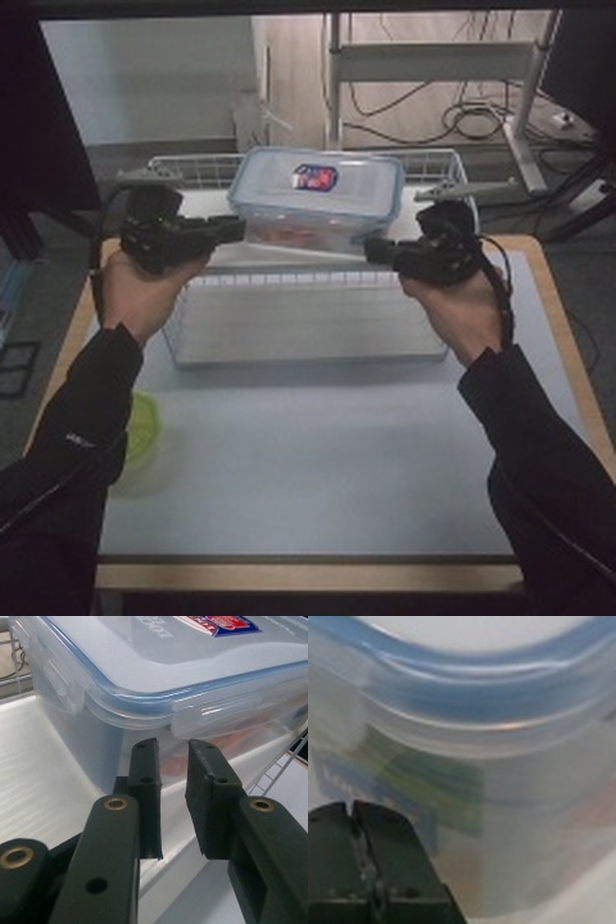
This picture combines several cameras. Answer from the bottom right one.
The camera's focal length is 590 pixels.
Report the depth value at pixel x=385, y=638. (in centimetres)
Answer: ~9.2 cm.
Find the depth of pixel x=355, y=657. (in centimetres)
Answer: ~9.3 cm.
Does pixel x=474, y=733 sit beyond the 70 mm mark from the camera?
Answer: Yes.
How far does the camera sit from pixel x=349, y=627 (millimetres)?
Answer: ~94 mm.
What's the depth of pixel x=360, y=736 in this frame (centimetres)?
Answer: ~11.2 cm.
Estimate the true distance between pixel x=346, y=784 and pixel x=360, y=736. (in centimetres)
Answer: ~3.4 cm.
